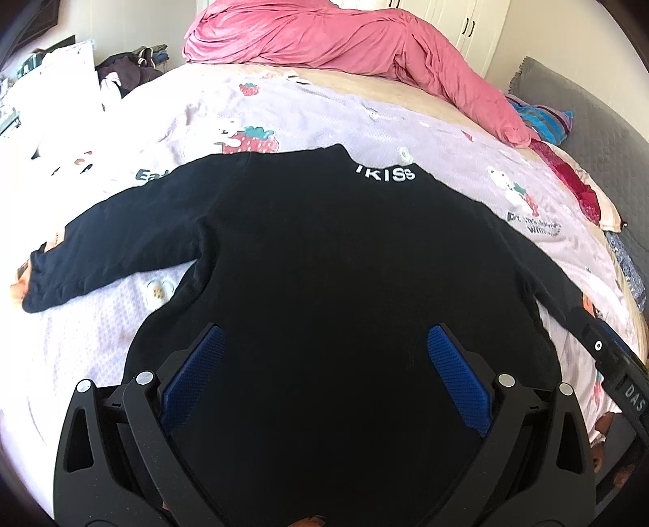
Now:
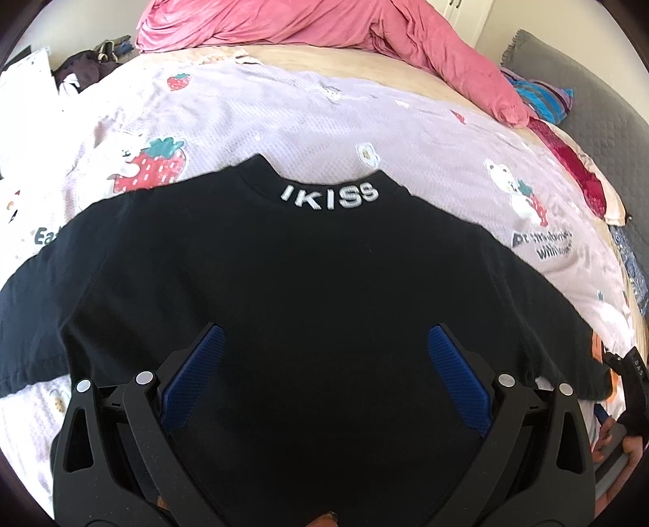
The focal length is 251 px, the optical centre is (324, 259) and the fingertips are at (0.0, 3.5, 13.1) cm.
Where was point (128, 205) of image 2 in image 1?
[246, 159]
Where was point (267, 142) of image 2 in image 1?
[338, 139]
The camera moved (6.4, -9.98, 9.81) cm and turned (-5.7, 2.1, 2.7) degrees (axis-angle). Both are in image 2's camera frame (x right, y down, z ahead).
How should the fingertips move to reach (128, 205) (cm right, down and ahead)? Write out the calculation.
Match in image 1: (246, 159)
Lens distortion: too large to triangulate
Depth by eye ≈ 17.2 cm
Right of the camera ≈ -17.8 cm
Down from the camera ≈ -4.8 cm
Offset = (right, down, depth) - fingertips = (-17.8, -4.8, 17.2) - (0.0, 3.5, 13.1) = (-17.8, -8.3, 4.1) cm
If I closed now, would that point be between the fingertips? no
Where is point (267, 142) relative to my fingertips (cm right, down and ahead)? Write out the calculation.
Match in image 1: (338, 139)
Lens distortion: too large to triangulate
Depth by eye ≈ 25.9 cm
Right of the camera ≈ -6.5 cm
Down from the camera ≈ -13.3 cm
Offset = (right, down, depth) - fingertips = (-6.5, -13.3, 25.9) - (0.0, 3.5, 13.1) = (-6.5, -16.8, 12.8) cm
If I closed now, would that point be between the fingertips? no
